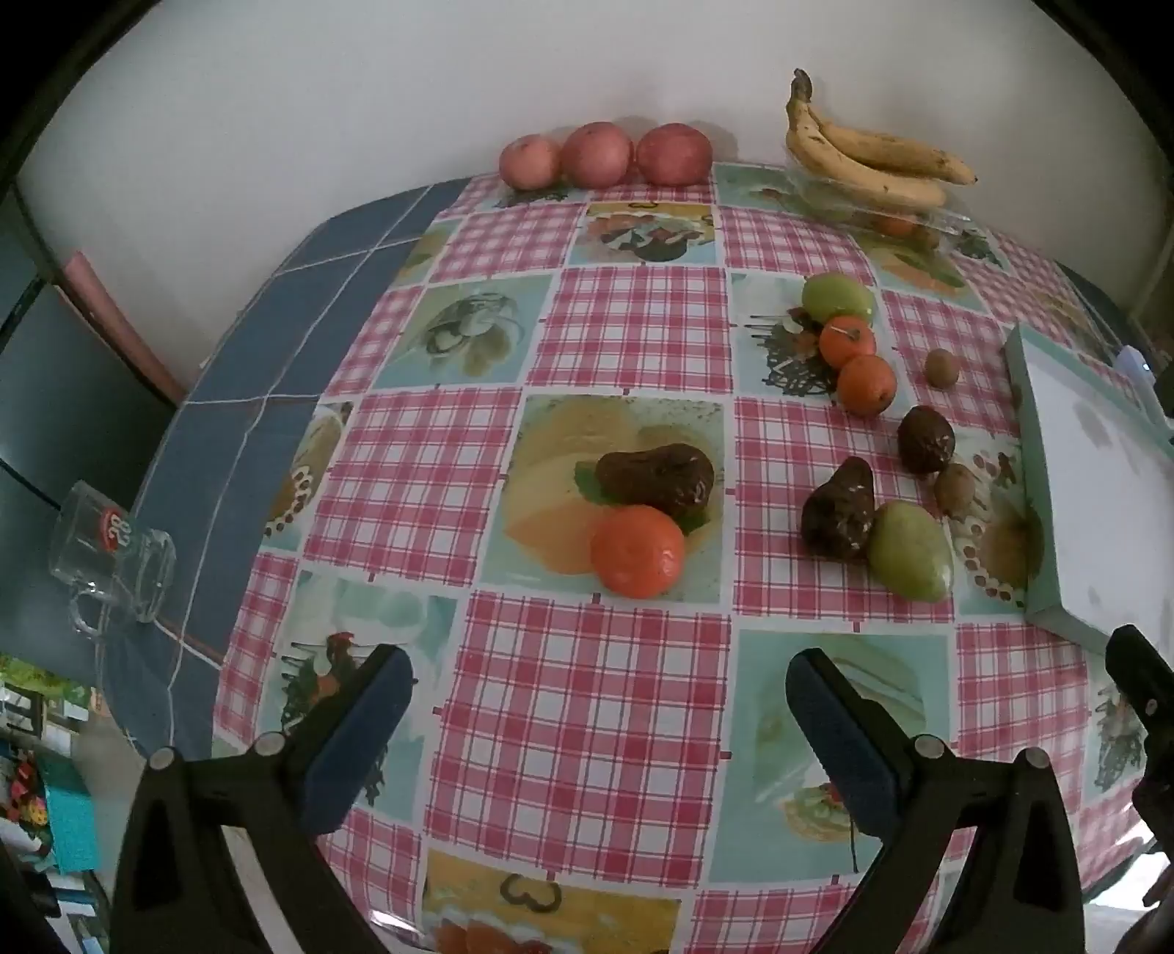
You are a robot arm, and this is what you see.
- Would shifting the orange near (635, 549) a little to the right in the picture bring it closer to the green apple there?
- Yes.
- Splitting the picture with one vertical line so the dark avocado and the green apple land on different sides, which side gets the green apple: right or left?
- Right.
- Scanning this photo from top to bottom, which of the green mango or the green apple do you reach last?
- The green mango.
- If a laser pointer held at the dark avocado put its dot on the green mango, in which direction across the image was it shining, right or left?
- Right.
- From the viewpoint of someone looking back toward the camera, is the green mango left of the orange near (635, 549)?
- Yes.
